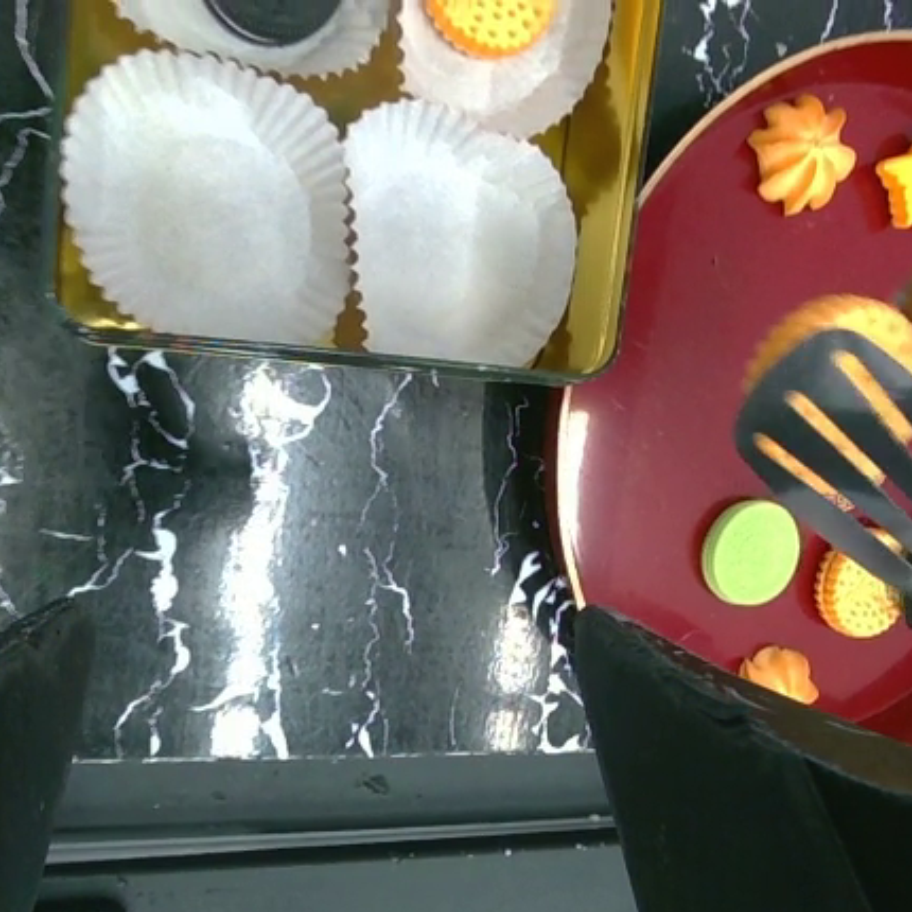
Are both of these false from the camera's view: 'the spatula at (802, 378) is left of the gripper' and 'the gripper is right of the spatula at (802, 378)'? yes
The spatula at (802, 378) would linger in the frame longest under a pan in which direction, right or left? right
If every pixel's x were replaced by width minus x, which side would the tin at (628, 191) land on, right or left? left
